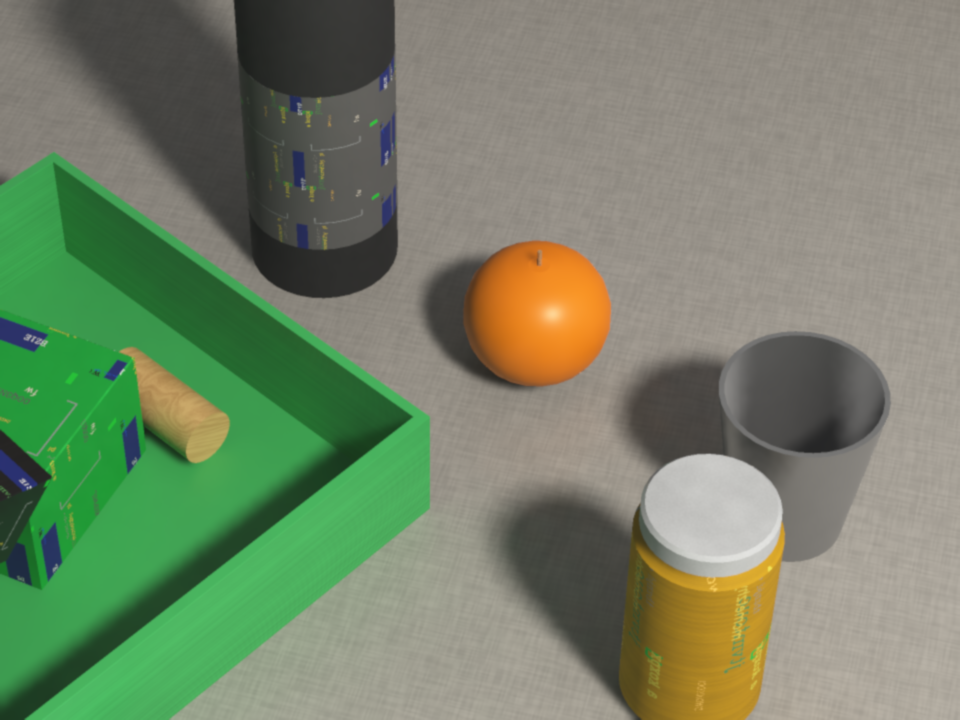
the cylinder seen at [177, 411] compared to the jar seen at [700, 590], nearer: jar
point [316, 605] distance from lens (metres): 1.33
sensor-to-cup seen at [804, 415] distance (metres): 1.37
closer one (point [469, 131], point [394, 628]): point [394, 628]
